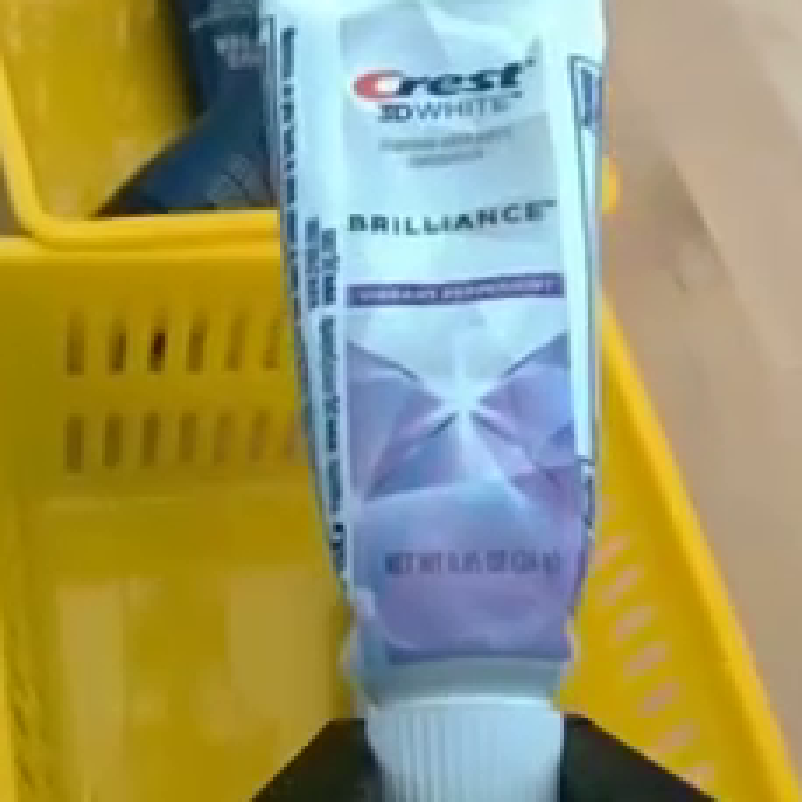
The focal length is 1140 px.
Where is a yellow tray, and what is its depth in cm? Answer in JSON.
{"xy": [152, 611], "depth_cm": 21.7}
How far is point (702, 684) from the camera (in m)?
0.174
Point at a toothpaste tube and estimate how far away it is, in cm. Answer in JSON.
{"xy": [432, 26], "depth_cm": 10.8}
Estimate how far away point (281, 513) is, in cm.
23.2
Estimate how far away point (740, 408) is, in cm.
27.8
